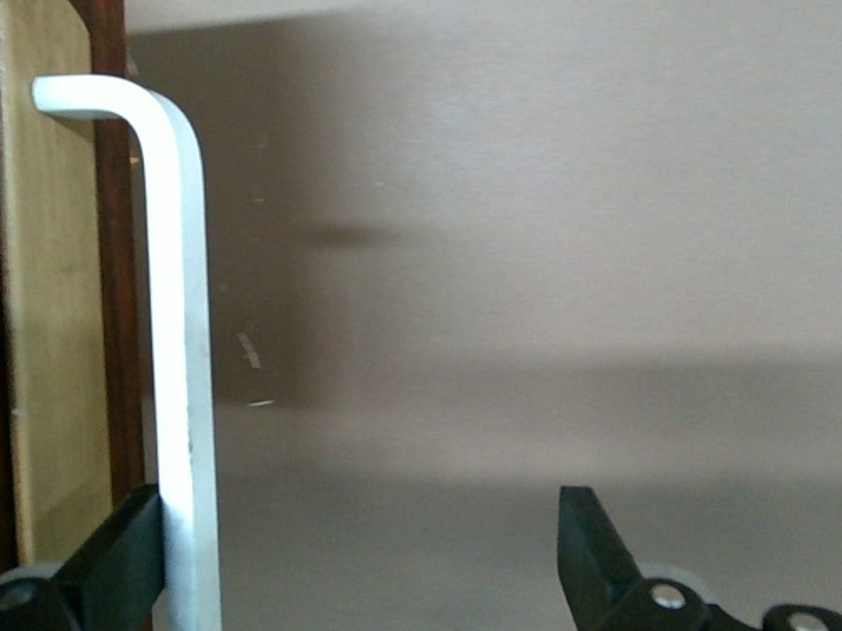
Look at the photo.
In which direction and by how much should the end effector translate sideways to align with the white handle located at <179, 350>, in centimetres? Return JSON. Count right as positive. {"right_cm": -3.6}
